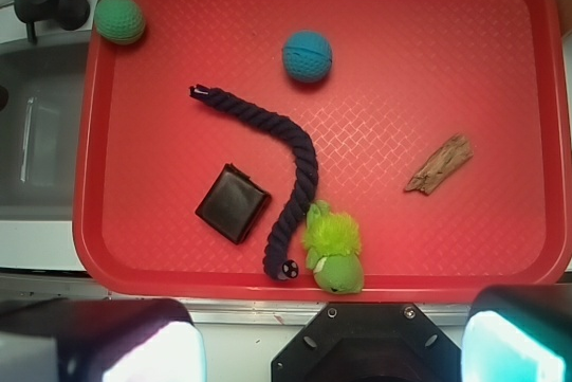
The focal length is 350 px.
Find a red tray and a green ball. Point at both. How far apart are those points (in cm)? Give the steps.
Red tray: at (529, 93), depth ≈ 29.4 cm
Green ball: at (121, 18), depth ≈ 27.8 cm
Offset in the image plane ≈ 35.3 cm
Depth offset = 29.4 - 27.8 = 1.6 cm
Distance = √(offset in the image plane² + depth offset²) = √(35.3² + 1.6²) = 35.3 cm
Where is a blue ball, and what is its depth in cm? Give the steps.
Location: (307, 56)
Edges: (307, 31), (307, 83)
Size in pixels = 83 - 31 = 52 px
True size ≈ 4.1 cm
Distance = focal length · true size / size in pixels = 350 · 4.1 / 52 = 27.6 cm
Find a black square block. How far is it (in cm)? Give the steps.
Location: (234, 202)
Edges: (216, 229), (250, 179)
Size in pixels = √((250 - 216)² + (229 - 179)²) = 60 px
True size ≈ 4.7 cm
Distance = focal length · true size / size in pixels = 350 · 4.7 / 60 = 27.4 cm
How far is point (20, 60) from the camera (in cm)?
31.1
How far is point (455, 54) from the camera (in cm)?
29.9
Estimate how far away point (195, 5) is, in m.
0.305
